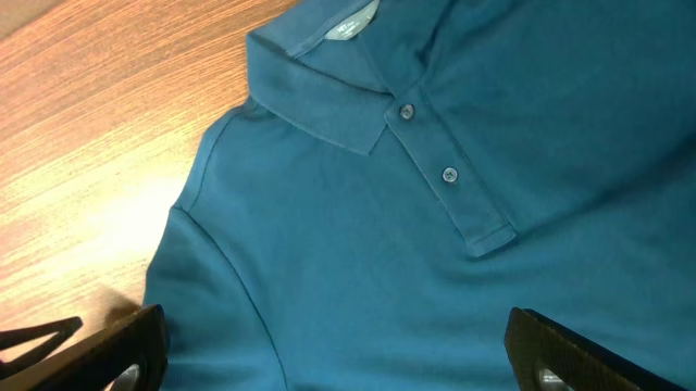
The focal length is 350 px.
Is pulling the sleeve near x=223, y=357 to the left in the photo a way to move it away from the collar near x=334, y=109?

yes

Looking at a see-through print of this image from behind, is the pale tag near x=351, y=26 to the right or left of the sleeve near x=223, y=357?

left

